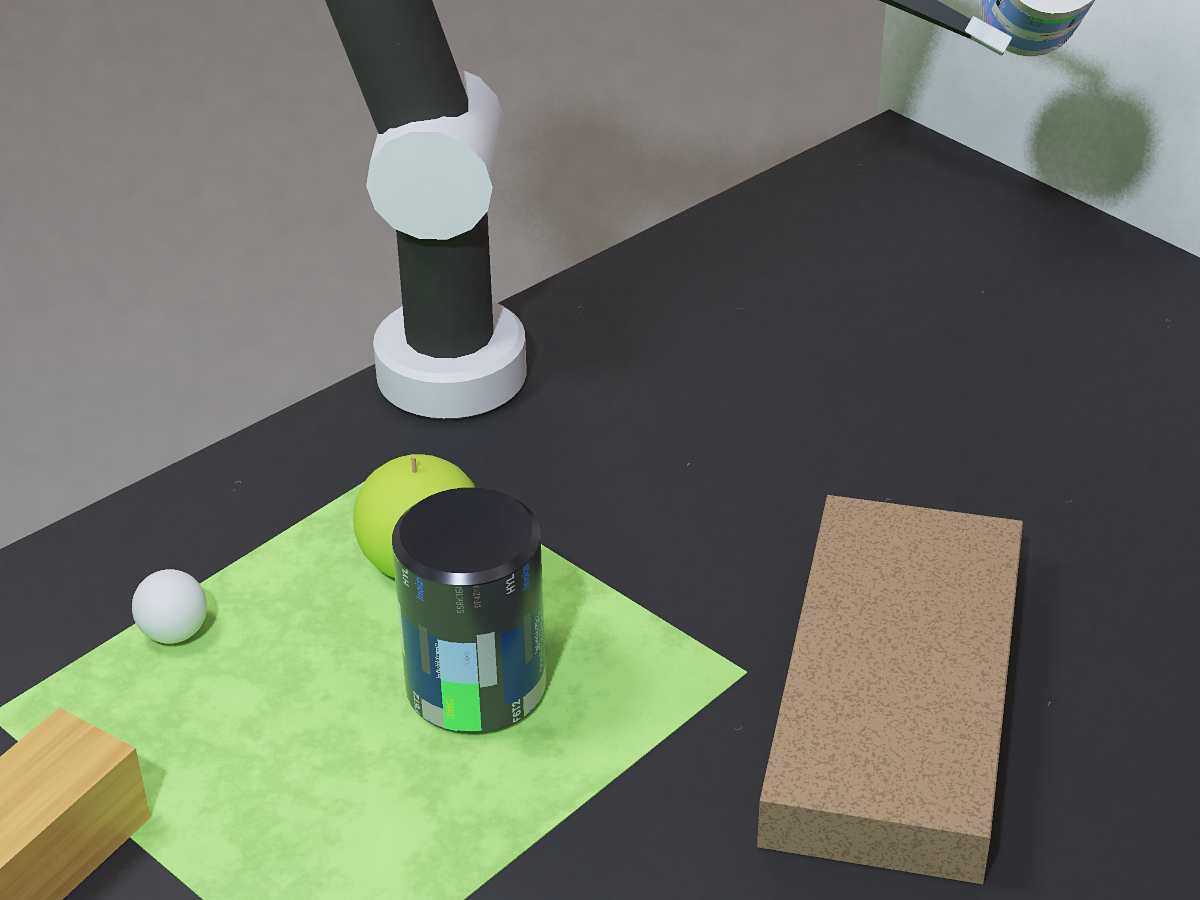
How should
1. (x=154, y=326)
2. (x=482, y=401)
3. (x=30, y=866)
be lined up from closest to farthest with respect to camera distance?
(x=30, y=866) < (x=482, y=401) < (x=154, y=326)

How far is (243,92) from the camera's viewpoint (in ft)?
9.666

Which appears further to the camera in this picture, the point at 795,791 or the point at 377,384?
the point at 377,384

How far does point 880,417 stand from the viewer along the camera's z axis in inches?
50.47

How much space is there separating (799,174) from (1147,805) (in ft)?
2.048

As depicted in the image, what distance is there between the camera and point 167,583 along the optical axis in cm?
110.7

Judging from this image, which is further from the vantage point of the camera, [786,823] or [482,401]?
[482,401]

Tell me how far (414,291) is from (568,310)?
15.5 centimetres

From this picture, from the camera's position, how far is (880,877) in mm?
996

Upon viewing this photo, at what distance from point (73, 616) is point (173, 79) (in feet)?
6.435

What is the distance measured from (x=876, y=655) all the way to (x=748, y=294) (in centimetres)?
38.8

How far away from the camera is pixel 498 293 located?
8.328 ft

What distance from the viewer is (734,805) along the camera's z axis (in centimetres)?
103.3

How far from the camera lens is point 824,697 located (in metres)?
1.043

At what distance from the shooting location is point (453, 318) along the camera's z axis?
1.258 meters

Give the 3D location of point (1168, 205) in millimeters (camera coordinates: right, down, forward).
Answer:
(389, -167, 1421)

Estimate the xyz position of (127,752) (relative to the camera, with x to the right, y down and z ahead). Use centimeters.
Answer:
(-22.7, 14.5, 99.7)
